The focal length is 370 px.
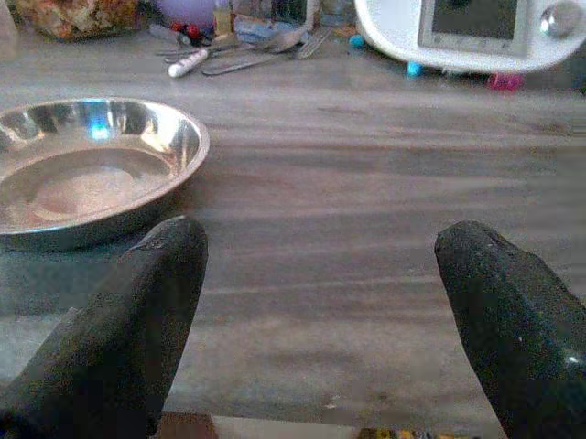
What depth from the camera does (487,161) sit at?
278mm

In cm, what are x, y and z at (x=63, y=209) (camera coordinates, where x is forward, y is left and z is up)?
(18.8, 11.7, 0.2)

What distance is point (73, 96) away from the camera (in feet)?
1.05

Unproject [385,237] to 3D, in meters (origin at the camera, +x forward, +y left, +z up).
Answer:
(0.199, -0.050, -0.013)

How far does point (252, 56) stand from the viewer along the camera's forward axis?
0.45m

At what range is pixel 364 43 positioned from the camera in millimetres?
527

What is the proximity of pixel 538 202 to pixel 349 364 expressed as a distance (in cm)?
17.9

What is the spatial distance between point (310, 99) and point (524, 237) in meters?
0.22

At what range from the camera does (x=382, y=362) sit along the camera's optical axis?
0.465 feet

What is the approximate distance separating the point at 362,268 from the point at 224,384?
0.08 m

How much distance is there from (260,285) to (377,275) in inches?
2.20

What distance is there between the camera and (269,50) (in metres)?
0.47

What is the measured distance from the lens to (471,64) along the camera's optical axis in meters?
0.41

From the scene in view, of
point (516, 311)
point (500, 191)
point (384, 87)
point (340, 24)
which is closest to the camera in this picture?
point (516, 311)

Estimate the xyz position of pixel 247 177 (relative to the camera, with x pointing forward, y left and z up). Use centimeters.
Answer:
(23.7, 2.9, 2.3)

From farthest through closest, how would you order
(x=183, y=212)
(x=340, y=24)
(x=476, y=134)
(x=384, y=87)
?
(x=340, y=24) > (x=384, y=87) > (x=476, y=134) > (x=183, y=212)

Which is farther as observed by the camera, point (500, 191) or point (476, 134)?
point (476, 134)

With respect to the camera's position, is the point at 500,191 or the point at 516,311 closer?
the point at 516,311

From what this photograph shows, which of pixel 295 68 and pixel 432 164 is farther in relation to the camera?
pixel 295 68

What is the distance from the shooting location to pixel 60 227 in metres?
0.15

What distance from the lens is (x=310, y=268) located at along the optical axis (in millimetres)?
177

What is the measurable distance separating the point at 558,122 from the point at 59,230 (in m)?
0.42

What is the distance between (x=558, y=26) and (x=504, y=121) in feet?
0.51
